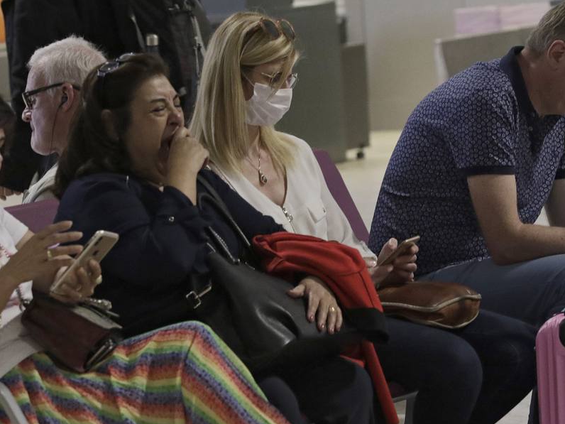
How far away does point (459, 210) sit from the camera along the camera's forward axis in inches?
239

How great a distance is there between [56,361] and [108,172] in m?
0.51

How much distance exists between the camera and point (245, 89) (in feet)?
19.3

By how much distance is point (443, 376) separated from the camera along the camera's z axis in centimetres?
544

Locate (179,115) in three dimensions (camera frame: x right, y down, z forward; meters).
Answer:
(-0.21, -0.20, 5.26)

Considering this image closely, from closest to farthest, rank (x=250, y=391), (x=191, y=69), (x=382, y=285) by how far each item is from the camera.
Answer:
1. (x=250, y=391)
2. (x=382, y=285)
3. (x=191, y=69)

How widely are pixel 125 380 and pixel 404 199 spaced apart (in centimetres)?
157

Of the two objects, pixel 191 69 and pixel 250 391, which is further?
pixel 191 69

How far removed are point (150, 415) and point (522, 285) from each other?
149 cm

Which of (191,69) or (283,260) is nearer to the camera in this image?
(283,260)

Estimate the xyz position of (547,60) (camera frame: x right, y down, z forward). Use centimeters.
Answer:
(62, -36, 597)

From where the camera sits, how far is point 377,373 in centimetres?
531

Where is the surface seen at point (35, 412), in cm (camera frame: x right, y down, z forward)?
(-45, 37, 464)

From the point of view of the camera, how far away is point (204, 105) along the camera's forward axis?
5.83 meters

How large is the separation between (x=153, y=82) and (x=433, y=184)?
42.5 inches

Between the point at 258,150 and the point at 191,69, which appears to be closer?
the point at 258,150

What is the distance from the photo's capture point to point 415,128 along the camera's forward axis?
608 cm

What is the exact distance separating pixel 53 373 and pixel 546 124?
183 cm

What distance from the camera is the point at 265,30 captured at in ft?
19.1

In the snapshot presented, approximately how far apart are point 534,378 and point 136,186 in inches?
46.2

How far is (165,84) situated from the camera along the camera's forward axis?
5224 mm

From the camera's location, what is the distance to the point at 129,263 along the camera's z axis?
16.1 ft

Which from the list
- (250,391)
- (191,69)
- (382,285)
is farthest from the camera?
(191,69)
